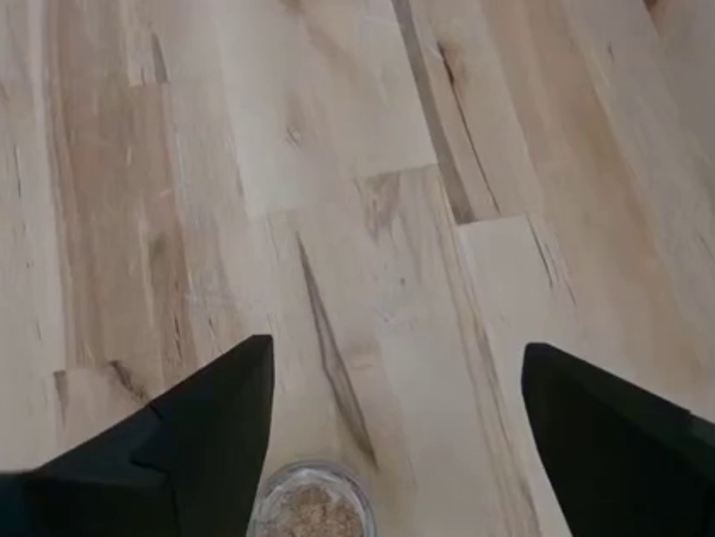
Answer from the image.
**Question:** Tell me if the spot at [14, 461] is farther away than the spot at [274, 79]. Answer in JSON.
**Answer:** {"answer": false}

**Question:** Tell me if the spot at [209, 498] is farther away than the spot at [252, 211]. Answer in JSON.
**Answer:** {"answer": false}

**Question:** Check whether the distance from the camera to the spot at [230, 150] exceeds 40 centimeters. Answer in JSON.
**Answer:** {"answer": false}

